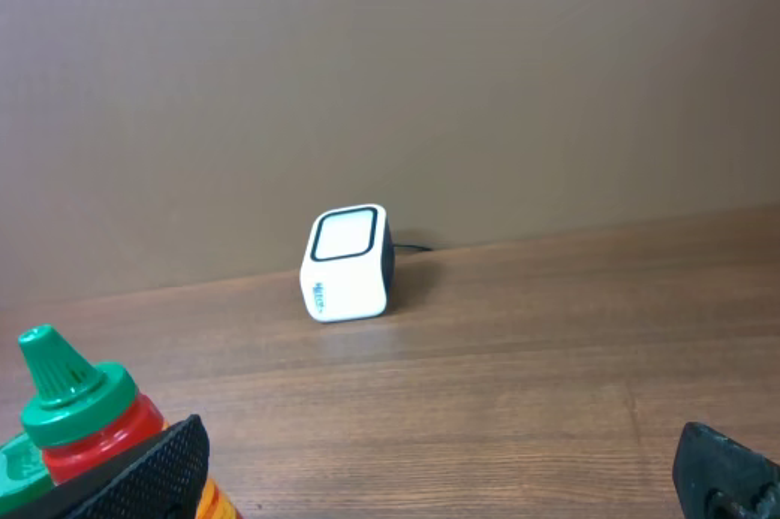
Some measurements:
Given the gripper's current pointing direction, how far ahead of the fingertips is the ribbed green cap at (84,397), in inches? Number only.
3.0

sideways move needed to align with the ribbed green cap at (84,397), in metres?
left: 0.140

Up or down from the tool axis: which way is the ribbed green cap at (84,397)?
down

